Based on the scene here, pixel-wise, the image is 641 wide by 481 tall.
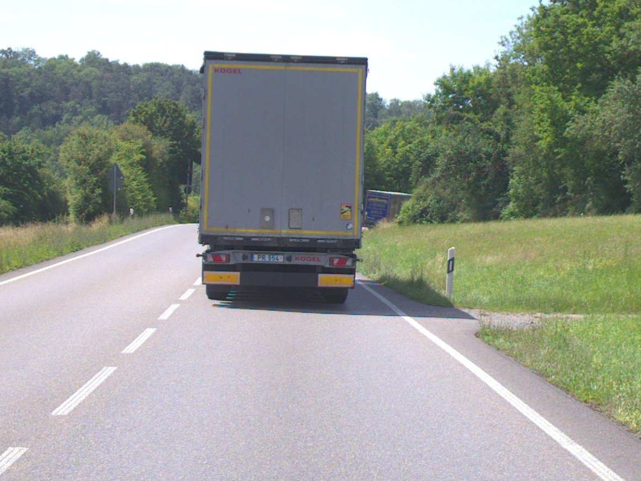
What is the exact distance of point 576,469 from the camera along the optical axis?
11412mm

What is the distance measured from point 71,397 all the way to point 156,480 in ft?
14.7

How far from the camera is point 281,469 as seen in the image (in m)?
11.3

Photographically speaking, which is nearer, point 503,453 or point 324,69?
point 503,453

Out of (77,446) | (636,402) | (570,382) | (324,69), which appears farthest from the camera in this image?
(324,69)

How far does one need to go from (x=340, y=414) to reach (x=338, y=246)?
1434cm

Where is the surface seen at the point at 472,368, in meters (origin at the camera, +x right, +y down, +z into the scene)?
(1.53, 1.28, 18.87)

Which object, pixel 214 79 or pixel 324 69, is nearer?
pixel 214 79

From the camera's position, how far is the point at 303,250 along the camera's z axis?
32.1 meters

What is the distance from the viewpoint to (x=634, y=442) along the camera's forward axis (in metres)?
13.0

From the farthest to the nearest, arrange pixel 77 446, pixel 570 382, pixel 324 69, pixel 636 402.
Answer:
pixel 324 69 > pixel 570 382 > pixel 636 402 > pixel 77 446

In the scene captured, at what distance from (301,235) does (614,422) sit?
14566 millimetres

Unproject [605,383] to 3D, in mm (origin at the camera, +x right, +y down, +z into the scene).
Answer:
(2556, 1272, 16838)

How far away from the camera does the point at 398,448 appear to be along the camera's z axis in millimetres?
12335

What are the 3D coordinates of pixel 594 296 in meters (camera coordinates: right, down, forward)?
(4.68, 0.96, 32.14)

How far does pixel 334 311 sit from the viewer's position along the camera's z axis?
95.5ft

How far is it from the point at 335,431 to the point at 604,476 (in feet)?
8.47

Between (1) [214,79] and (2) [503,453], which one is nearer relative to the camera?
(2) [503,453]

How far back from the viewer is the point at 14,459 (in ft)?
37.6

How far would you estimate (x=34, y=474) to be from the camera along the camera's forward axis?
1078cm

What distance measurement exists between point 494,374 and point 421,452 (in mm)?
6258

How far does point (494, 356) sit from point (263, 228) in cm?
855

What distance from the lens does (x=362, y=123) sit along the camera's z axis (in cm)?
2855
